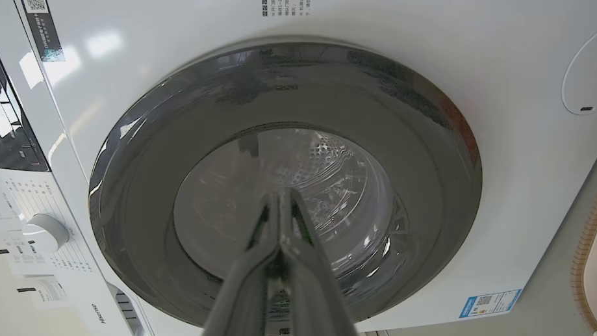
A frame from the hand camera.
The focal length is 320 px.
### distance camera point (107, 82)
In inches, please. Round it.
12 in

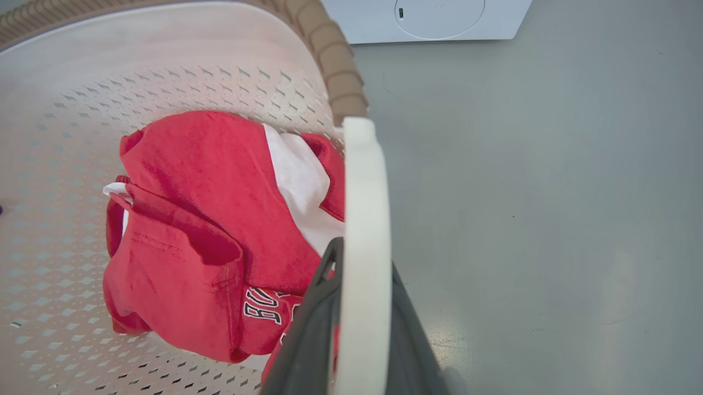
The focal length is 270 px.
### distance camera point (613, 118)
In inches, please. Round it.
10 in

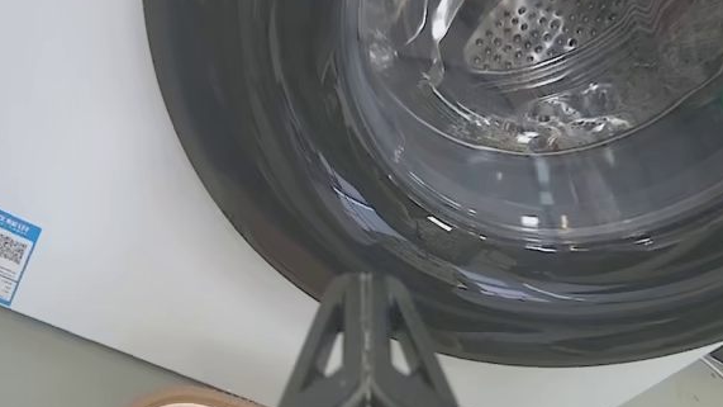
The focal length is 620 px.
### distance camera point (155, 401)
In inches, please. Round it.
16 in

